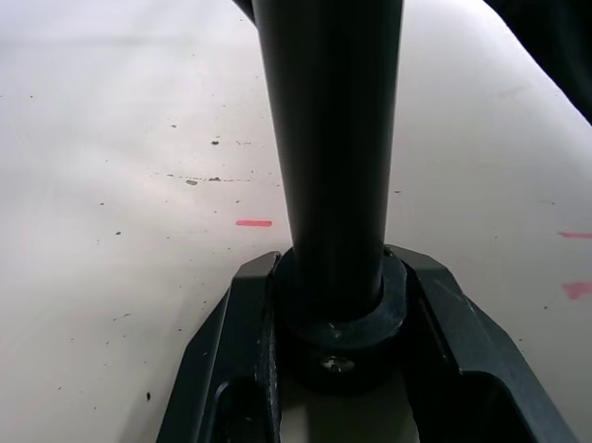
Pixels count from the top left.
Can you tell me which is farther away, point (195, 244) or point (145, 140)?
I'd go with point (145, 140).
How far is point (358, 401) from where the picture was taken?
I'd estimate 7.8 centimetres.
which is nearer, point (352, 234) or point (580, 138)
Point (352, 234) is in front.
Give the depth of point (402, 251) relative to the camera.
Estimated at 8.4 centimetres.
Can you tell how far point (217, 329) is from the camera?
6.6 centimetres or so.
